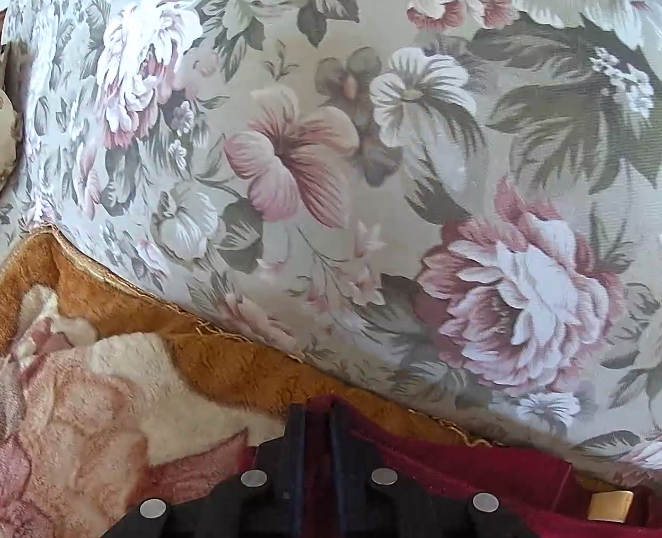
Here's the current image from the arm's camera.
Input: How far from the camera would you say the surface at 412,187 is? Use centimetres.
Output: 11.6
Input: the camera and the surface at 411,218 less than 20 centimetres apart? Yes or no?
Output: Yes
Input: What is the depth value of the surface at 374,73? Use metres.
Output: 0.109
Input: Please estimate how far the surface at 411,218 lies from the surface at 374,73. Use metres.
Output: 0.059
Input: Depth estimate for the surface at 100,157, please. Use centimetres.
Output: 19.7
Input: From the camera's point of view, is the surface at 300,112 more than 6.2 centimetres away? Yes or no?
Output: Yes
